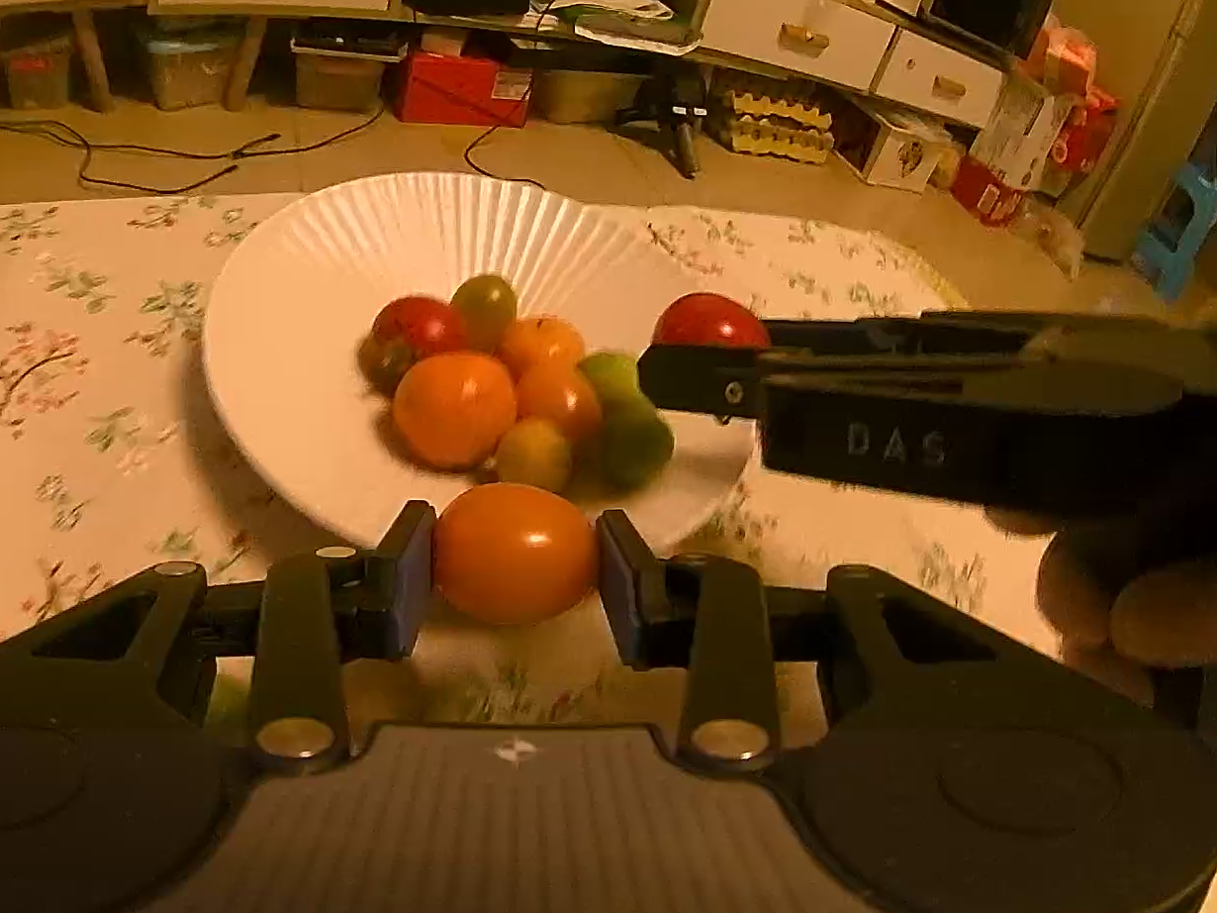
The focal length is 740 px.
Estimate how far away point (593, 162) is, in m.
1.245
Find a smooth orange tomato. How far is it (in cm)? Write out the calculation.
Position in the image: (456, 397)
Opposite edges: (393, 420), (515, 401)
Size in pixels = √((515 − 393)² + (420 − 401)²) = 123 px
Actual size ≈ 4.2 cm
Distance = focal length × actual size ÷ size in pixels = 740 × 4.2 ÷ 123 = 25.3 cm
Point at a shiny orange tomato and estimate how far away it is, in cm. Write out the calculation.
Position in the image: (512, 550)
Opposite edges: (515, 484), (515, 624)
Size in pixels = 624 − 484 = 140 px
Actual size ≈ 2.7 cm
Distance = focal length × actual size ÷ size in pixels = 740 × 2.7 ÷ 140 = 14.3 cm
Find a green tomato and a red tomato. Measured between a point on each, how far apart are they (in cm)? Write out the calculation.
Green tomato: pixel (489, 304), depth ≈ 30.4 cm
Red tomato: pixel (434, 331), depth ≈ 27.4 cm
Gap in the image plane ≈ 2.3 cm
Depth gap = 30.4 − 27.4 = 3.0 cm
Distance = √(gap in the image plane² + depth gap²) = √(2.3² + 3.0²) = 3.8 cm
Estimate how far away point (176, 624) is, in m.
0.079
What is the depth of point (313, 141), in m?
1.095
